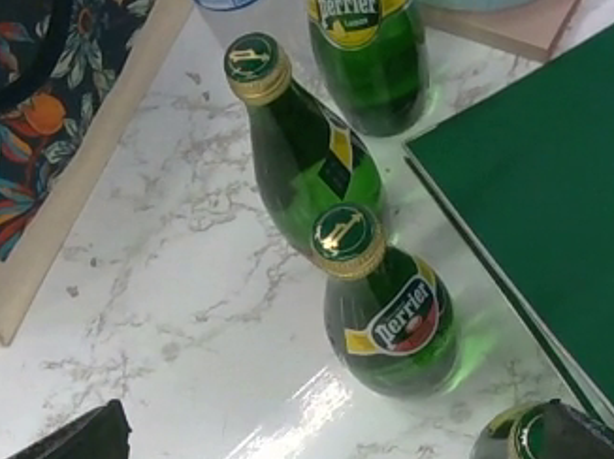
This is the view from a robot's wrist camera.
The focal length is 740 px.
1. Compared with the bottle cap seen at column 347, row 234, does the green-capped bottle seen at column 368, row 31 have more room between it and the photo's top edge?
no
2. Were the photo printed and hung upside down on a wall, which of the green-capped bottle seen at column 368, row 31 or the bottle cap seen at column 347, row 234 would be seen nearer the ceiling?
the bottle cap
